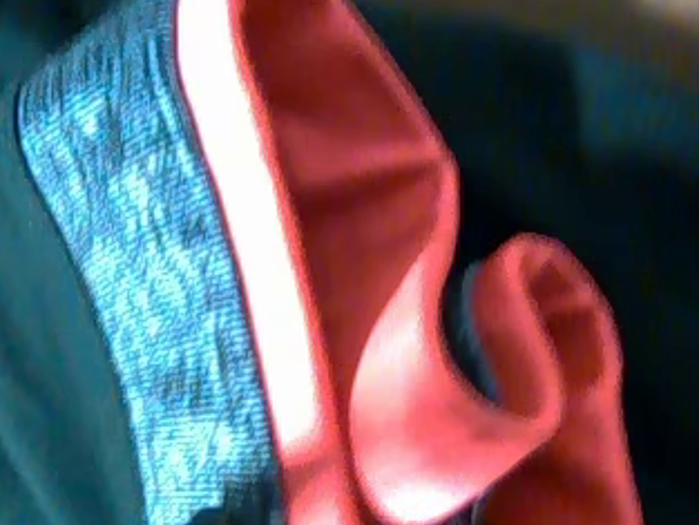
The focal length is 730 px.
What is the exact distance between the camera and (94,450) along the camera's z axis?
0.119m

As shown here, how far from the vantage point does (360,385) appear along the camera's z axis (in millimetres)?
84

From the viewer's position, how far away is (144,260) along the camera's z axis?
0.316ft

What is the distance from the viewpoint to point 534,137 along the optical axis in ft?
0.428

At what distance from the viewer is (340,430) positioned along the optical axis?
3.25 inches

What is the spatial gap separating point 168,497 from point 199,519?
14 millimetres

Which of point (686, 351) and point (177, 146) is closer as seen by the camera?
point (177, 146)

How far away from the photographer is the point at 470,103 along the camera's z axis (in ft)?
0.441

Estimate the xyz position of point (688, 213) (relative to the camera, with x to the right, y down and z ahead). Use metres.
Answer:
(0.057, -0.008, 0.123)

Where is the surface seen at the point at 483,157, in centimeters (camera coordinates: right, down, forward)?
(2.4, -1.9, 13.1)

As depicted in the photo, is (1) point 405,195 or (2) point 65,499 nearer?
(1) point 405,195

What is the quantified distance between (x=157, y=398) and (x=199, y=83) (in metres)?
0.042

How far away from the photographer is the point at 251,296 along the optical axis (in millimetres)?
86

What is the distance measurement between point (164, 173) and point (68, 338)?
0.040 metres

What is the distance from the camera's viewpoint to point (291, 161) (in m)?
0.096

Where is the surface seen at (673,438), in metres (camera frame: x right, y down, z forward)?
(0.056, 0.030, 0.124)

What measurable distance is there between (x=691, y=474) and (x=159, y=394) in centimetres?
8.9

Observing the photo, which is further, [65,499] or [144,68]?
[65,499]

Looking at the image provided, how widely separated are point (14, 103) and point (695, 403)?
0.121 metres

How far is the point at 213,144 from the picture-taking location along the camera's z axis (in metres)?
0.087

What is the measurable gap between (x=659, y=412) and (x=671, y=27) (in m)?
0.066
